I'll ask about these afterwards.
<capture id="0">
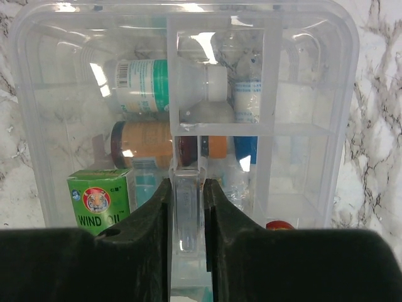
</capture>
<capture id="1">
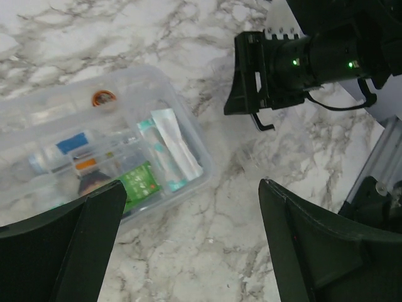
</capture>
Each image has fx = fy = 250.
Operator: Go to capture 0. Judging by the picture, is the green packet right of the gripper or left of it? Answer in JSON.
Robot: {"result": "left"}
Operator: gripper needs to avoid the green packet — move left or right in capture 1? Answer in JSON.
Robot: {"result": "right"}
